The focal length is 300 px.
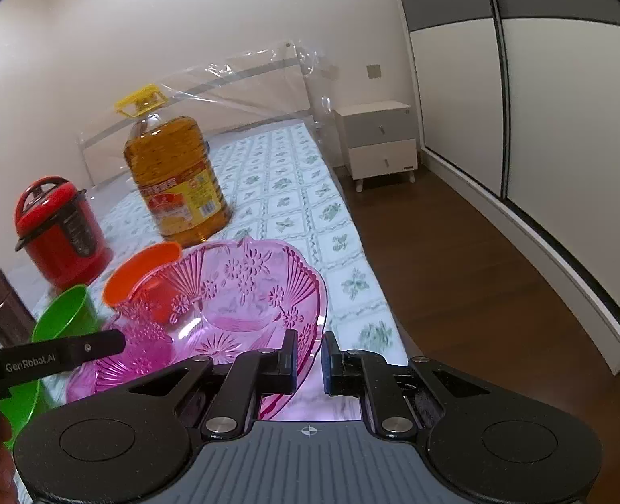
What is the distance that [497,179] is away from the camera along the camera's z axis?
116.3 centimetres

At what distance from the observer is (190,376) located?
0.243 ft

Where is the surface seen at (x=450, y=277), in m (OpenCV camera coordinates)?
(0.538, 0.093, 1.062)

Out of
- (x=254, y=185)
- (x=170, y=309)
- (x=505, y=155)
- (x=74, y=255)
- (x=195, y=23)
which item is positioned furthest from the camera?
(x=195, y=23)

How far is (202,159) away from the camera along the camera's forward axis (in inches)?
22.46

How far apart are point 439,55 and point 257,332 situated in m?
1.70

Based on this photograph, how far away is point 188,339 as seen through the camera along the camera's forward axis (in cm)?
20.5

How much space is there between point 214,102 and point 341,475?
1913 mm

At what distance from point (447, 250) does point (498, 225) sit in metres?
0.31

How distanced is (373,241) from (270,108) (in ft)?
3.32

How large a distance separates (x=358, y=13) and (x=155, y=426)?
6.815ft

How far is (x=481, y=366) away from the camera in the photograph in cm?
74.0

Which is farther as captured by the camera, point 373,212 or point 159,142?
point 373,212

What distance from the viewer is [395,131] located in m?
1.56

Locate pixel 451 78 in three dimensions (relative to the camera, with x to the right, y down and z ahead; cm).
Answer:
(72.9, -90.9, 124.0)

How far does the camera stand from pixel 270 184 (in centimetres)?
73.8

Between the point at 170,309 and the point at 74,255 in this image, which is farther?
the point at 74,255

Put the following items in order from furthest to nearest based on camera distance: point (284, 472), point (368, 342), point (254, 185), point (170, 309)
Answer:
point (254, 185) → point (368, 342) → point (170, 309) → point (284, 472)

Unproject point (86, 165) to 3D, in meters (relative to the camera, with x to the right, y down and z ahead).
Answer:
(-1.620, -0.653, 1.665)

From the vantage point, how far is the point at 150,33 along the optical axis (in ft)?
4.36

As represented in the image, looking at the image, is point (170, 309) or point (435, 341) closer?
point (170, 309)

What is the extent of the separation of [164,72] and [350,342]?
6.448ft

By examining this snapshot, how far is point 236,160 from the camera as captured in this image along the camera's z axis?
106.2cm
